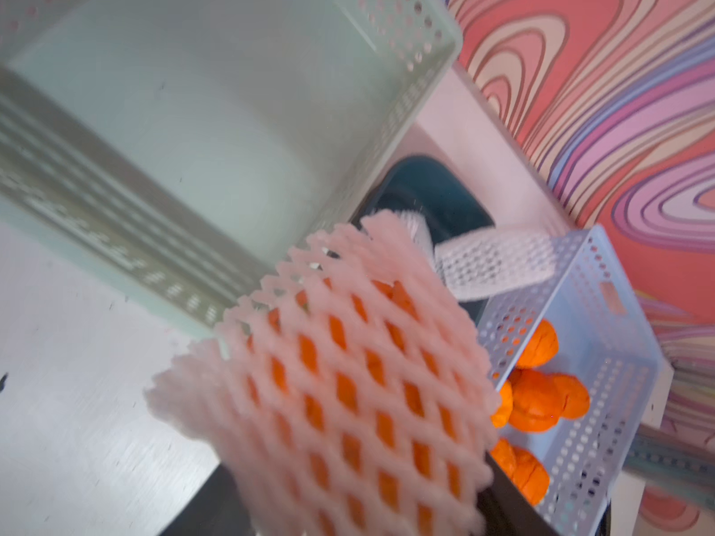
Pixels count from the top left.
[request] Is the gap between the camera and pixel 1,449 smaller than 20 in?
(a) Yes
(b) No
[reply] a
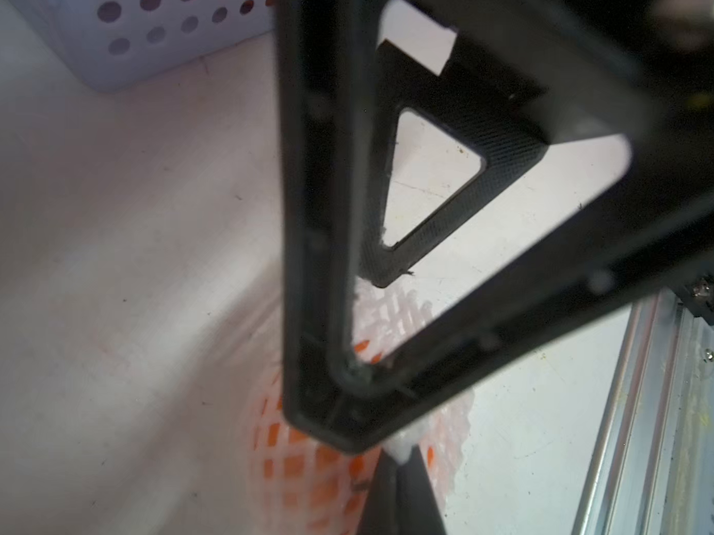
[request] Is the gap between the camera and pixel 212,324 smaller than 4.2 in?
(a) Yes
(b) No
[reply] b
